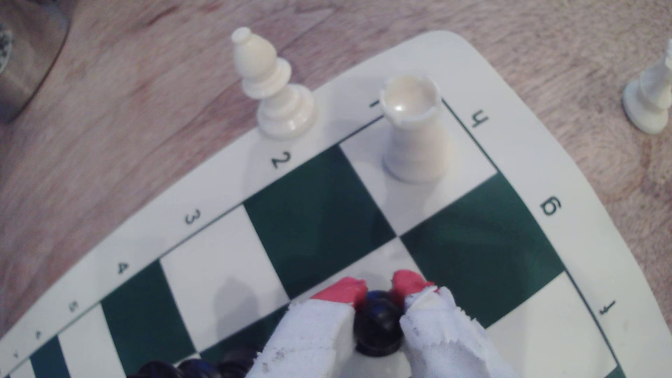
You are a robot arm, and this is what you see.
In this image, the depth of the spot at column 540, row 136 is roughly 12.7 cm.
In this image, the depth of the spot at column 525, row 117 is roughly 13.0 cm.
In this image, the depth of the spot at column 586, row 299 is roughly 10.7 cm.
